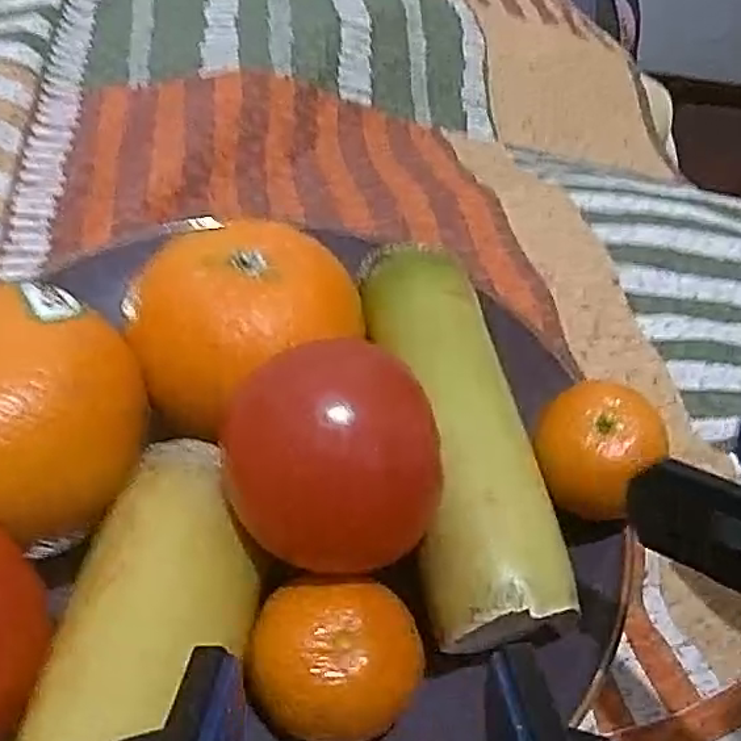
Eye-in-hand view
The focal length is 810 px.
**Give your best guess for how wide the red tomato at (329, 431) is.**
~1.6 in

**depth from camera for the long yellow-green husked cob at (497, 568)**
~6.5 in

